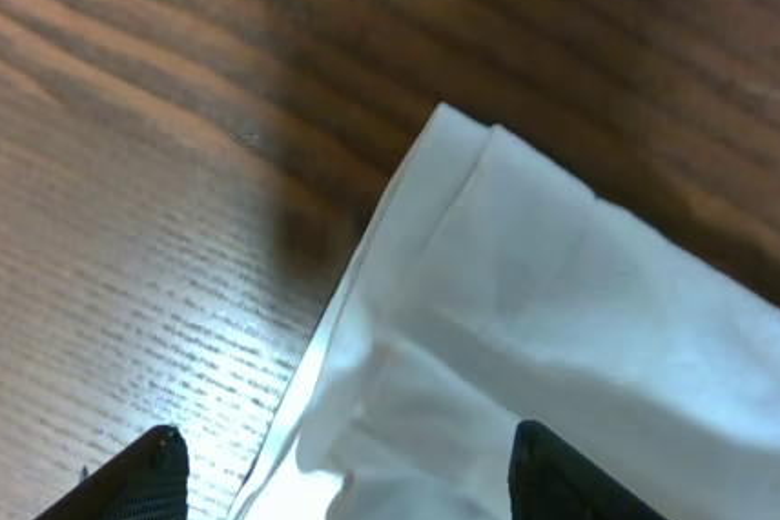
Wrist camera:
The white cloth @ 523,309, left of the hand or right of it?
Right
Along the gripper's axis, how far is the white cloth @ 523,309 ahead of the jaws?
1.9in
